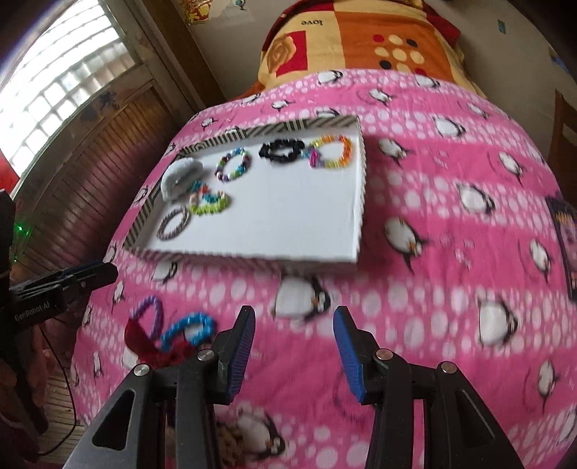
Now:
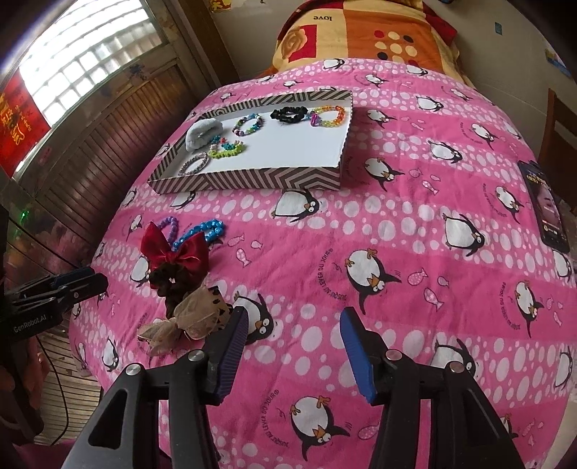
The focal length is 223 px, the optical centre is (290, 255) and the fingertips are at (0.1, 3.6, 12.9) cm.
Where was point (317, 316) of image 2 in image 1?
[333, 439]
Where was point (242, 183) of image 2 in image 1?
[230, 264]
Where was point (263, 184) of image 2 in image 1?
[256, 267]
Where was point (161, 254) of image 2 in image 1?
[148, 353]
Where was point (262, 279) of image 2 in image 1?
[268, 397]
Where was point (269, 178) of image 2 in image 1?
[264, 264]
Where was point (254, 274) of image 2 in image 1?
[258, 390]
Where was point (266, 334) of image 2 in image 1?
[278, 453]
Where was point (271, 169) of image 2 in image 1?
[265, 259]
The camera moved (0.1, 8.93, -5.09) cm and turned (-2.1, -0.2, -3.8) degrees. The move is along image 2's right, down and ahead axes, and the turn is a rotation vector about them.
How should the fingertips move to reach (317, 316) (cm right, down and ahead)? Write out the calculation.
Match in image 1: (333, 439)
Lens distortion: too large to triangulate
Depth ≈ 18.5 cm
Right of the camera ≈ 2.3 cm
Down from the camera ≈ 5.3 cm
Offset = (right, down, depth) - fingertips = (2.3, 5.3, 18.5) - (0.1, 3.6, 12.9) = (2.2, 1.7, 5.6) cm
Between the fingers? no
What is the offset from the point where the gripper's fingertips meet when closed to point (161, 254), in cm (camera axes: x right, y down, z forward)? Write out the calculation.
Match in image 1: (148, 353)
Lens distortion: too large to triangulate
Depth ≈ 23.3 cm
Right of the camera ≈ -15.4 cm
Down from the camera ≈ -0.1 cm
Offset = (right, down, depth) - fingertips = (-15.4, -0.1, 23.3) - (0.1, 3.6, 12.9) = (-15.5, -3.7, 10.4) cm
Between the fingers? no
